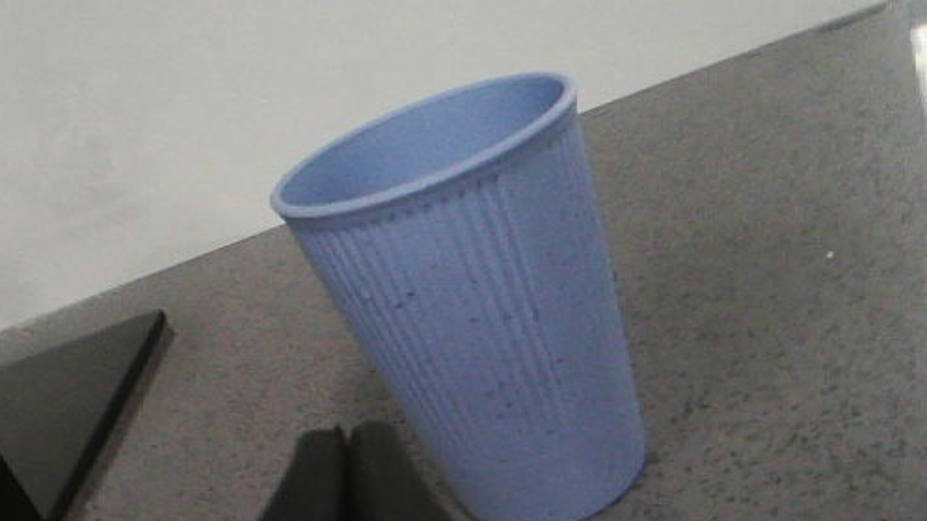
<question>Whats the length of the pale blue ribbed cup near x=468, y=304
[cm]</question>
<answer>approx. 12.1 centimetres</answer>
<question>The pale blue ribbed cup near x=468, y=304 — how wide is it in reality? [cm]</question>
<answer>approx. 6.5 centimetres</answer>
